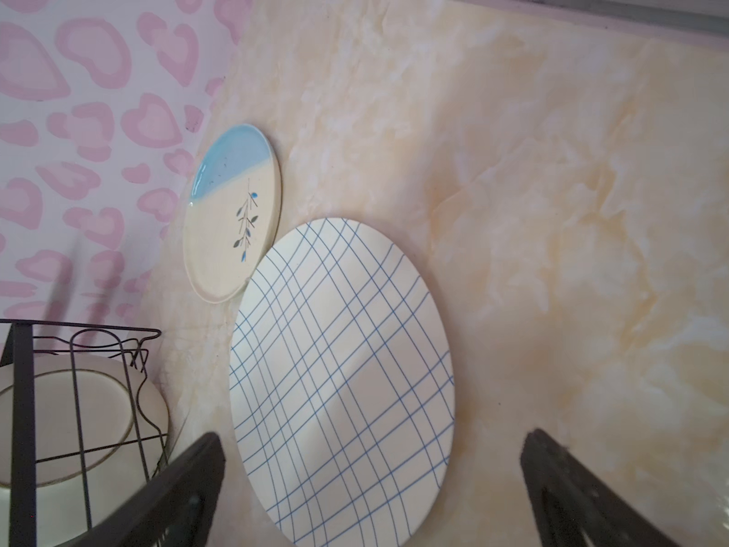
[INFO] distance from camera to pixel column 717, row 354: 5.1in
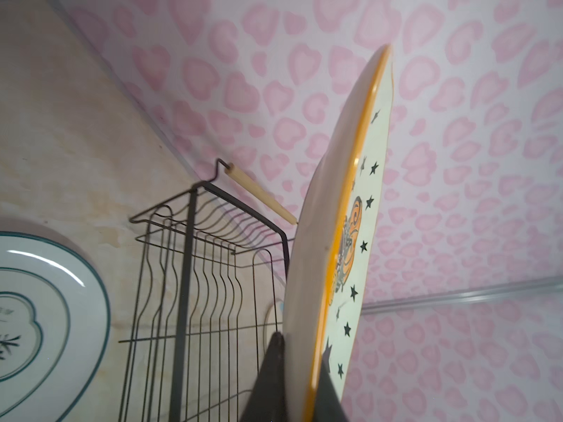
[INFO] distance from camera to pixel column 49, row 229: 12.1in
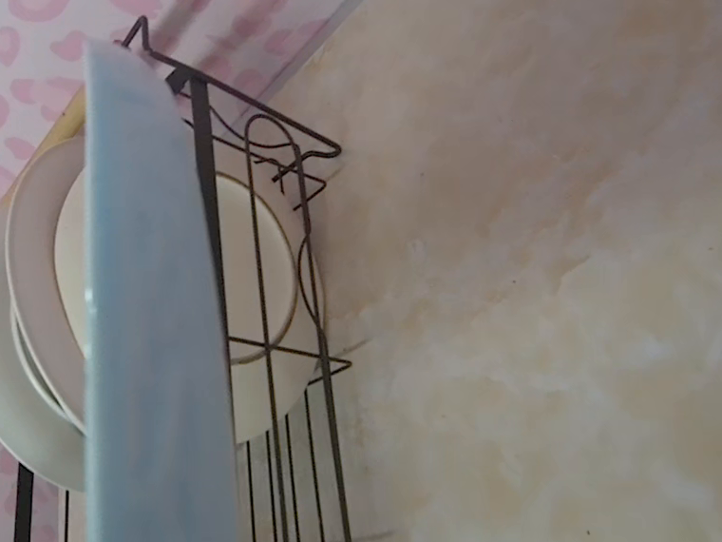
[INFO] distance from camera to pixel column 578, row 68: 16.0in
